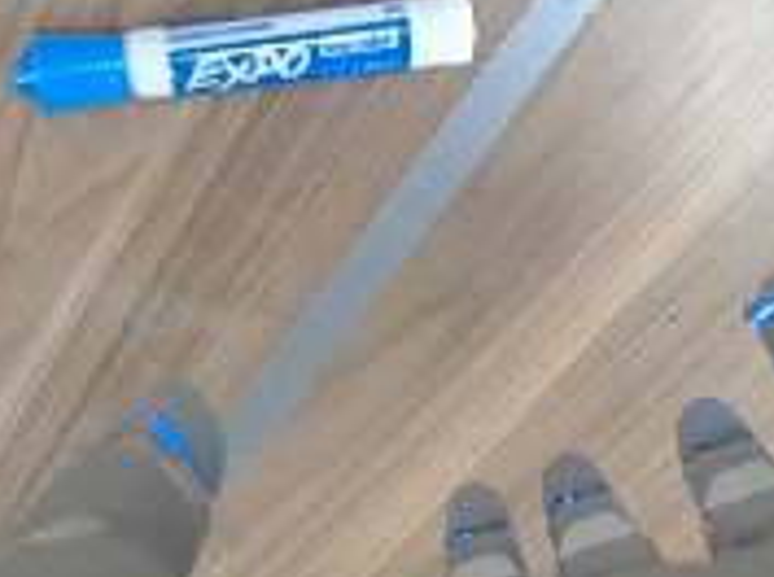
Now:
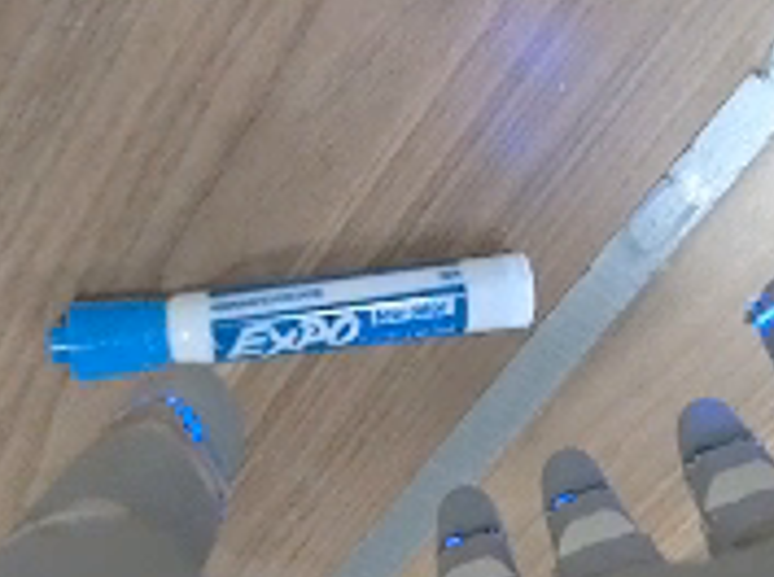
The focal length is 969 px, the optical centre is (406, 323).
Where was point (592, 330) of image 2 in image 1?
[530, 74]
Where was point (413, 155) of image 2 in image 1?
out of view
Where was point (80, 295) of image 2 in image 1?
[41, 29]
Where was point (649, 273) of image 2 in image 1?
[583, 16]
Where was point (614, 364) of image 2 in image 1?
[552, 112]
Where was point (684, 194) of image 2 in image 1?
out of view
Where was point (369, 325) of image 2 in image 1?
[318, 58]
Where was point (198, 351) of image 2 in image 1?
[158, 84]
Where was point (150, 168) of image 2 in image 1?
out of view
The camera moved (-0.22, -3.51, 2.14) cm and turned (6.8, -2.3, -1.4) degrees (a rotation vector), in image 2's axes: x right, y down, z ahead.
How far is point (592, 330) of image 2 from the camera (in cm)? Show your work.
Match in image 1: (530, 74)
Lens distortion: small, but non-square pixels can throw off triangulation
Depth by eye ≈ 28.1 cm
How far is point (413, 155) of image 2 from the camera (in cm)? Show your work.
Match in image 1: out of view, so can't triangulate
Depth by eye ≈ 24.2 cm
